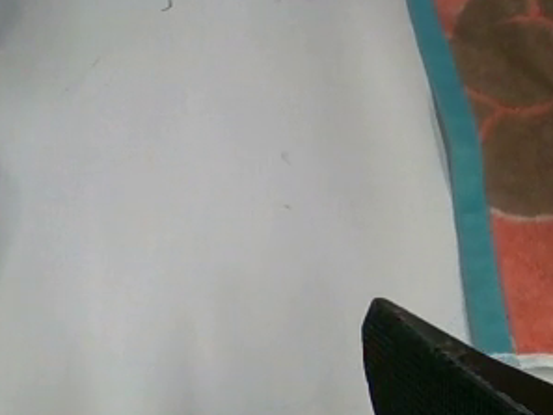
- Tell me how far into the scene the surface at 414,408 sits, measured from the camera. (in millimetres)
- 127mm
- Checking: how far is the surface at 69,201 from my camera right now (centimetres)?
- 31.9cm
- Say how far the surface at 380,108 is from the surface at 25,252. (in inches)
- 7.3in
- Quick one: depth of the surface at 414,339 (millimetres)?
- 129mm
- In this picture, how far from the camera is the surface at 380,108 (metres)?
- 0.370m
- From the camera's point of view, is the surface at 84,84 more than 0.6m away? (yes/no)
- no
